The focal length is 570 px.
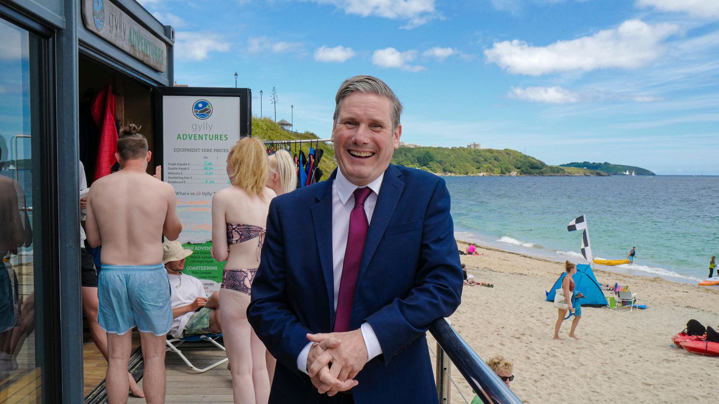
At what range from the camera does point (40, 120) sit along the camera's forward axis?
3062 mm

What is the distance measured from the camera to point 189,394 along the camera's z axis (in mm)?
4238

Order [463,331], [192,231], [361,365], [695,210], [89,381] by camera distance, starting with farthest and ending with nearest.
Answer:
[695,210], [463,331], [192,231], [89,381], [361,365]

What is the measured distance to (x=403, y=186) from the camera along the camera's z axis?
155cm

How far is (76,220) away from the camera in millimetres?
3193

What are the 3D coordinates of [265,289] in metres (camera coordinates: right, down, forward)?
(-0.26, 0.24, 1.57)

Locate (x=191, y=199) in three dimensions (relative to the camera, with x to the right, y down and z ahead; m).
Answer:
(-1.50, -0.02, 5.10)

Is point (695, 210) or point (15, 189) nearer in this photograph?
point (15, 189)

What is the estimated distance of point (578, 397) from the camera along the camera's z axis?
8.93m

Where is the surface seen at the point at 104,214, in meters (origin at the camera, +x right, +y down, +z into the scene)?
(-1.39, 0.07, 3.14)

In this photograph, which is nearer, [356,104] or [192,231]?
[356,104]

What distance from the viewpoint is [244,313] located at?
10.7 ft

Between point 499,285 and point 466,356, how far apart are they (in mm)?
19151

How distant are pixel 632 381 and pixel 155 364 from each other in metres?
9.20

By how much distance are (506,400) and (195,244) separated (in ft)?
14.7

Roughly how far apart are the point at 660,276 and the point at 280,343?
2916cm

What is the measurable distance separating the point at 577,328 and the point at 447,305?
13.5m

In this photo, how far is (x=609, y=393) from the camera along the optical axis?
9.21 meters

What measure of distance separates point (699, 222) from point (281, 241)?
6215 cm

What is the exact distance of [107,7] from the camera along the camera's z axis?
3.69 metres

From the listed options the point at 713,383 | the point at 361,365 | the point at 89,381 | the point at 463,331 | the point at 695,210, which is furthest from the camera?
the point at 695,210

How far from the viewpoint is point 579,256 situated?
32.1m
